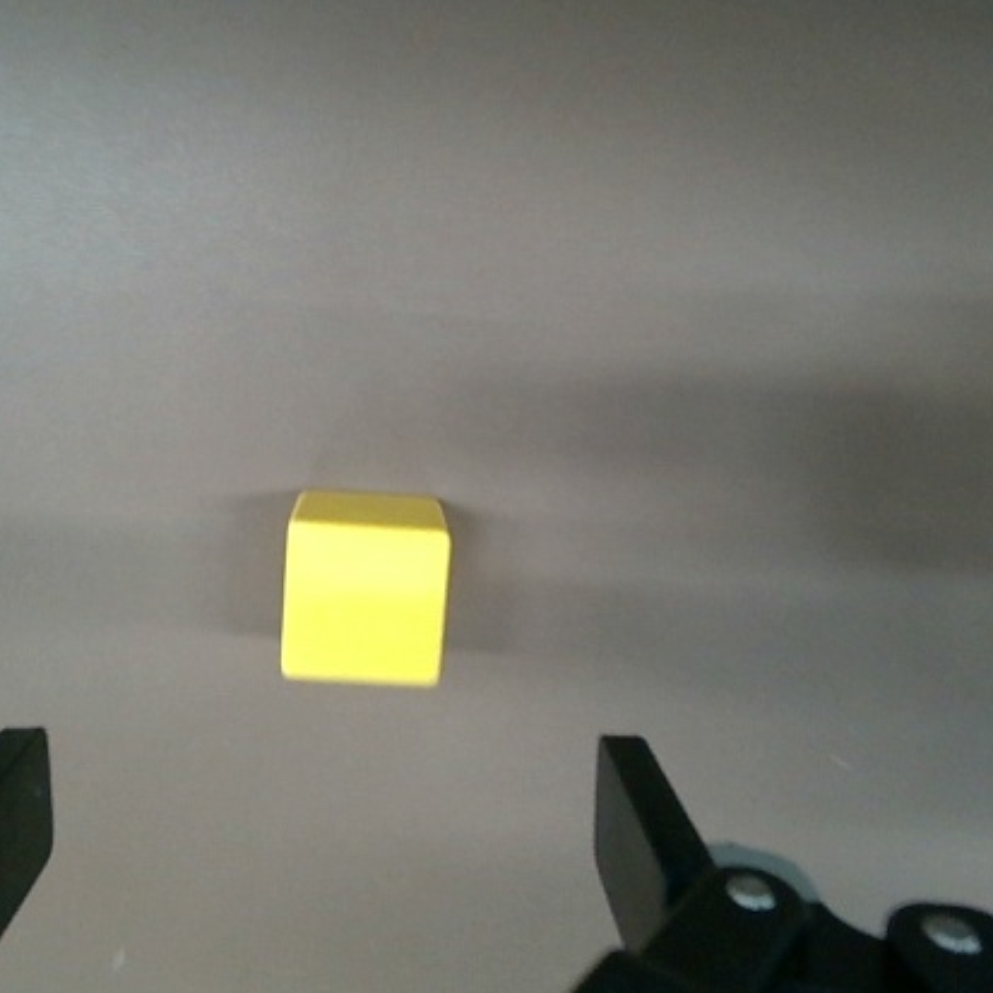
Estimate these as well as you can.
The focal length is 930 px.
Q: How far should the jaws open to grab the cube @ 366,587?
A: 5.0 centimetres
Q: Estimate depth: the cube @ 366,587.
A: 28.0 centimetres
